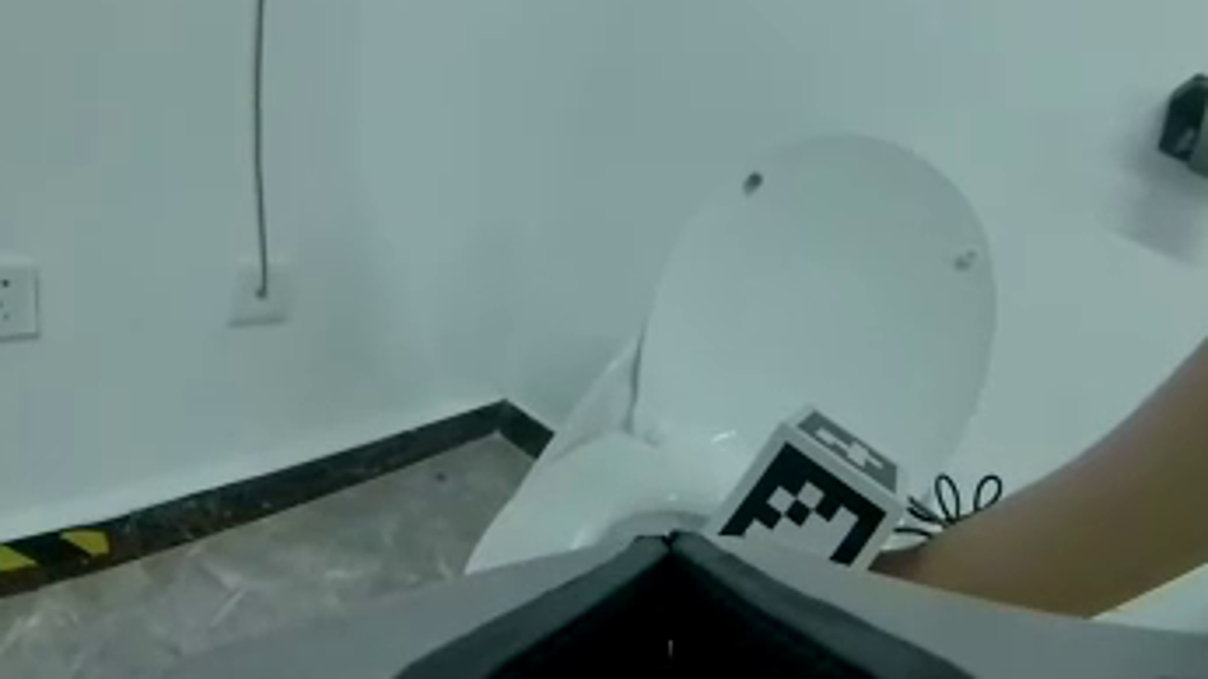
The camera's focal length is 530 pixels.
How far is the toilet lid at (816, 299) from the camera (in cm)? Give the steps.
Physical span ≈ 36.7 cm
Endpoints: (659, 290), (991, 310)
Apparent span = √((991 - 659)² + (310 - 290)²) = 333 px
Distance from the camera = focal length · physical span / apparent span = 530 · 36.7 / 333 = 58.4 cm
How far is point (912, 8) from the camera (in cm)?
76.5
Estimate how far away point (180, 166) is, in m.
0.522
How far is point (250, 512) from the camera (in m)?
0.714
